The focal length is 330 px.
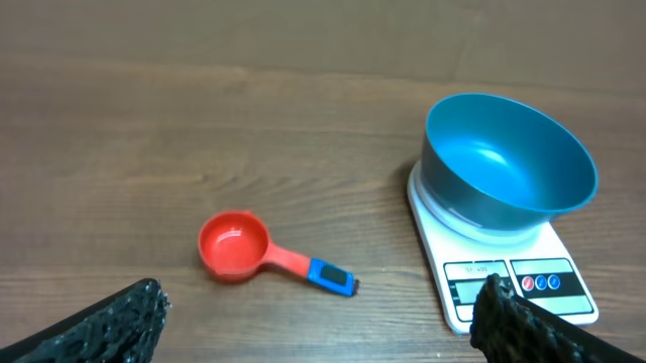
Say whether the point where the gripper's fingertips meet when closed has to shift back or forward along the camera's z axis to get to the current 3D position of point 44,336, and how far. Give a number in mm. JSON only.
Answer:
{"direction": "back", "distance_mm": 33}

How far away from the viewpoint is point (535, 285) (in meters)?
0.318

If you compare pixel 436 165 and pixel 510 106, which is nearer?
pixel 436 165

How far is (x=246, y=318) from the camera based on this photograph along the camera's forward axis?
289 millimetres

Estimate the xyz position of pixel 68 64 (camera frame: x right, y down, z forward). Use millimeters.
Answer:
(-401, -186, 509)

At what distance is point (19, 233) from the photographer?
317mm

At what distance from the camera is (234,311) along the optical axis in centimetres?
29.1

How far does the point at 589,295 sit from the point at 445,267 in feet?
0.480

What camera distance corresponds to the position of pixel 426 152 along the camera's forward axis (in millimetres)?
327

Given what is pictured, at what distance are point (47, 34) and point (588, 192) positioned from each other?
0.736 m

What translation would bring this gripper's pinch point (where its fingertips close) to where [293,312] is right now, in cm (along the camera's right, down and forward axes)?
(-2.7, 8.4, 20.1)

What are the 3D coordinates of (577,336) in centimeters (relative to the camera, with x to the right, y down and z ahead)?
(5.0, 3.1, 6.4)

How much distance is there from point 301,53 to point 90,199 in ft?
1.229

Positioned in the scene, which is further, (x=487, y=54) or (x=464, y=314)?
(x=487, y=54)

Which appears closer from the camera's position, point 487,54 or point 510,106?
point 510,106

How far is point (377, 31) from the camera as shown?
1.738 ft

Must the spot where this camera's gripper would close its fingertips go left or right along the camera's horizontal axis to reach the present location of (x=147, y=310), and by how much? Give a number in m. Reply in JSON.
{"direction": "left", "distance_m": 0.047}

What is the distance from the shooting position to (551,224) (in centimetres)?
39.6

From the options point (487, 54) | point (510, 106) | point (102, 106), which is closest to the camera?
point (510, 106)

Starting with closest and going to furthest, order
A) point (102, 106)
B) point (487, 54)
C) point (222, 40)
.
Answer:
1. point (102, 106)
2. point (222, 40)
3. point (487, 54)

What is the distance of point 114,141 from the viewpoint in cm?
41.0

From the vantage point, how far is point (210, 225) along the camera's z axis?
311 millimetres

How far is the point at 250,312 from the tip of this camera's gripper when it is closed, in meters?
0.223

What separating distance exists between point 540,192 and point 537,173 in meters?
0.022

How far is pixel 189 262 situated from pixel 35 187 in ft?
0.662

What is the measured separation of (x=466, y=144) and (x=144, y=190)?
37.9 centimetres

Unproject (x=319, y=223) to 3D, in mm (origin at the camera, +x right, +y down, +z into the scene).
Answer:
(-5, 45, 362)
